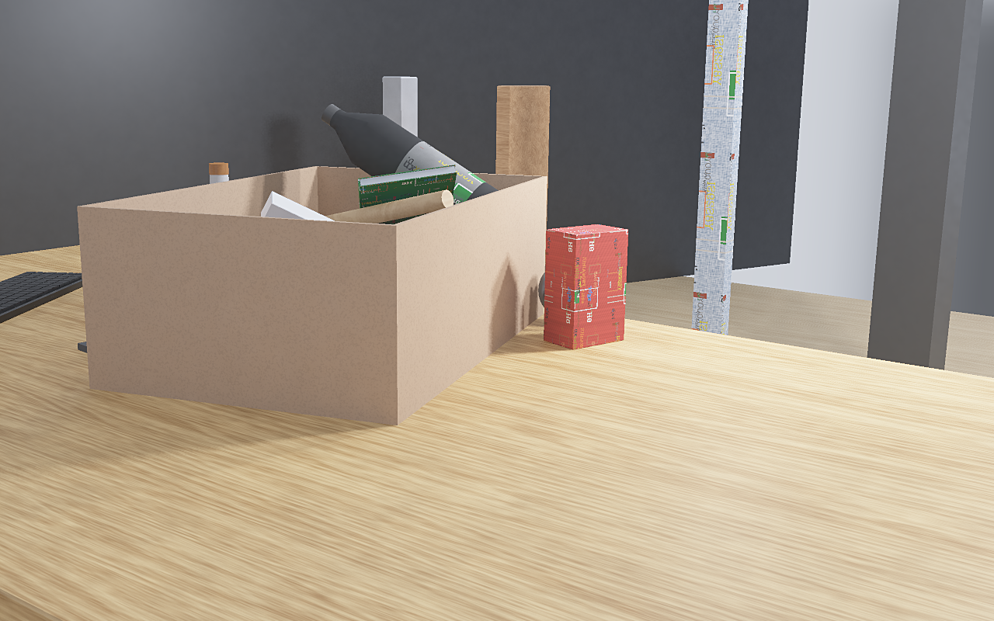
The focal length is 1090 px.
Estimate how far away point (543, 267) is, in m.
1.727
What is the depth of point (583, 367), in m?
1.438
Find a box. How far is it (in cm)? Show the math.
Position in the image: (585, 286)
Edge pixels: (583, 347), (587, 225)
Apparent size = sqrt((587 - 583)^2 + (347 - 225)^2) = 122 px
Real size: about 17.1 cm
Depth = focal length * real size / apparent size = 1090 * 17.1 / 122 = 152.8 cm
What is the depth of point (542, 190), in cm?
168.6
